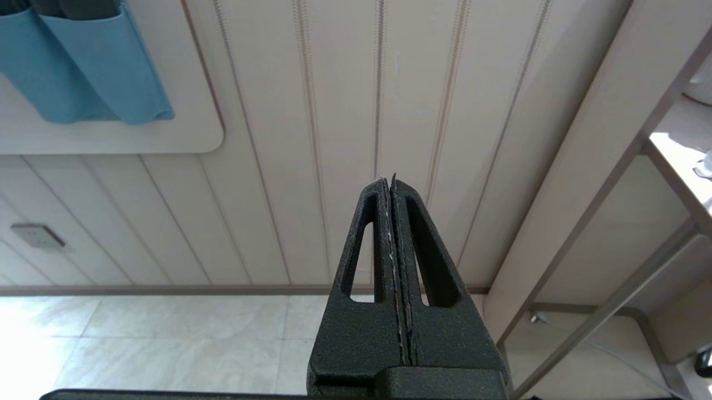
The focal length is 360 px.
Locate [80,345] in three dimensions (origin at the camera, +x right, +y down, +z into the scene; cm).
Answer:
(-82.7, 42.5, 107.5)

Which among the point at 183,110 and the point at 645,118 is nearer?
the point at 645,118

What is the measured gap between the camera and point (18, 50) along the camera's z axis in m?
0.524

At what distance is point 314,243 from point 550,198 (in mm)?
576

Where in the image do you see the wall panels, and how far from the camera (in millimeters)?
(334, 111), 679 millimeters

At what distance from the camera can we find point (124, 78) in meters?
0.570

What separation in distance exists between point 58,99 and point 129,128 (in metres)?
0.114

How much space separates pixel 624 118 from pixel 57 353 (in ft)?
4.904

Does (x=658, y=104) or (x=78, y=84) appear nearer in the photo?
(x=658, y=104)

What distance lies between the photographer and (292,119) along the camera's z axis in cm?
68.9

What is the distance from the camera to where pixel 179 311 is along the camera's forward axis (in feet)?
3.672

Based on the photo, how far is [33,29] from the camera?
1.682 ft

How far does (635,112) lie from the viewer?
488 millimetres

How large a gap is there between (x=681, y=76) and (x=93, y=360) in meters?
1.437

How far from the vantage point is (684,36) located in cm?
41.7

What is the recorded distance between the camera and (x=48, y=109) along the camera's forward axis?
0.606 m

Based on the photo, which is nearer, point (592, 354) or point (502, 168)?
point (502, 168)

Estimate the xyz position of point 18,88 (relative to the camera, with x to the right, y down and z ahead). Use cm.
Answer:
(-54.5, -18.6, 58.1)
